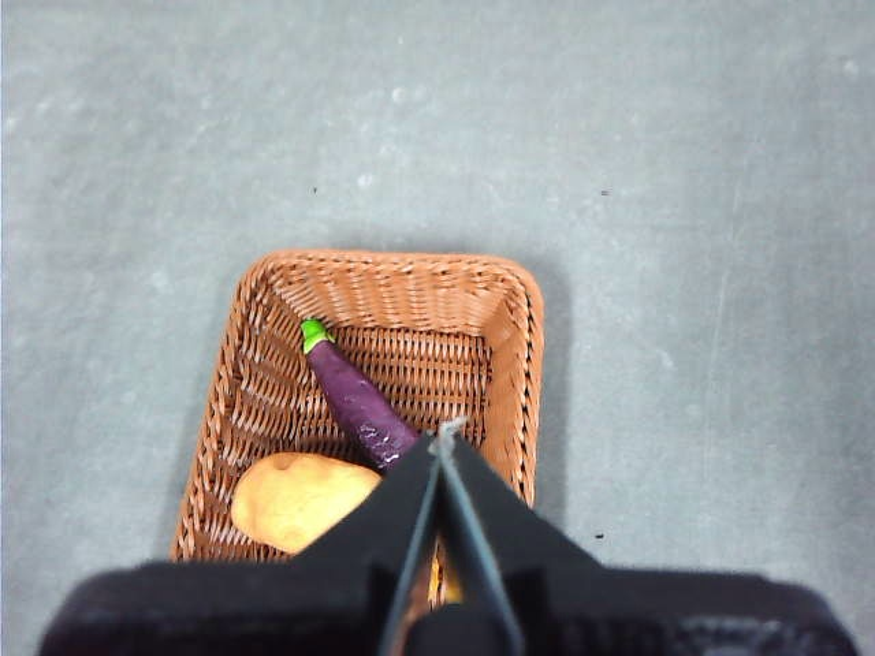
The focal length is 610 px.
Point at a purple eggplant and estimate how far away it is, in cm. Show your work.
Location: (362, 410)
Opposite edges: (330, 409), (367, 377)
Span in the image = sqrt((367 - 330)^2 + (409 - 377)^2) = 49 px
True span ≈ 3.0 cm
Depth = focal length * true span / span in the image = 610 * 3.0 / 49 = 37.3 cm
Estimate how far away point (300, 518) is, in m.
0.326
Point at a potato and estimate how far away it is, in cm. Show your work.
Location: (293, 495)
Opposite edges: (246, 534), (336, 459)
Span in the image = sqrt((336 - 246)^2 + (534 - 459)^2) = 117 px
True span ≈ 6.2 cm
Depth = focal length * true span / span in the image = 610 * 6.2 / 117 = 32.3 cm
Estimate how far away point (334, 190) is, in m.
0.481
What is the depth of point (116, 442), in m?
0.425
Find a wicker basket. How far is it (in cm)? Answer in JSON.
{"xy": [442, 328], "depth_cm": 41.8}
